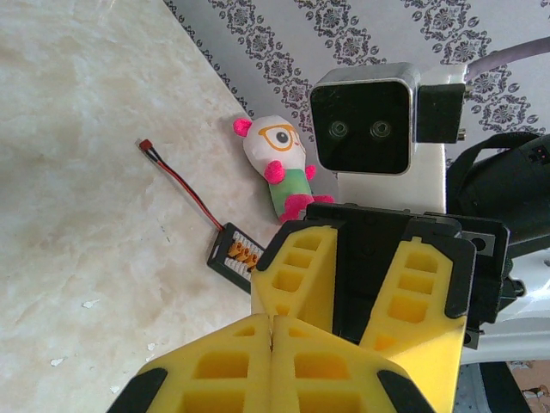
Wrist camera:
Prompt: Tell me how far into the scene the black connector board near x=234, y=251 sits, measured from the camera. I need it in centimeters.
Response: 43.7 cm

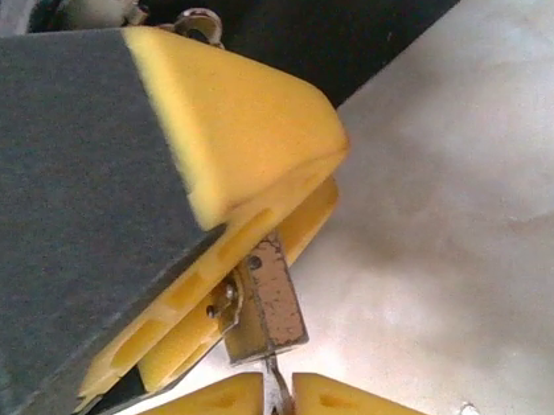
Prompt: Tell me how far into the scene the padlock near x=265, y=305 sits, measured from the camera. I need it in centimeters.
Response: 9.4 cm

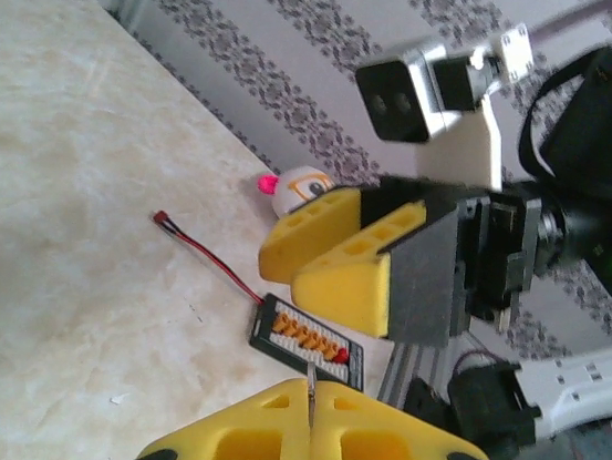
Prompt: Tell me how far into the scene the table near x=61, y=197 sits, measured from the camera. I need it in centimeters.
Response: 42.5 cm

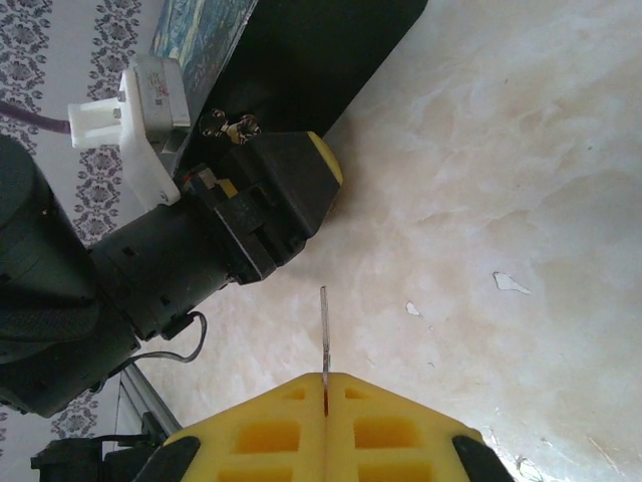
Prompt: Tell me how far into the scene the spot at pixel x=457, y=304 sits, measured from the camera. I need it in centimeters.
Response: 18.1 cm

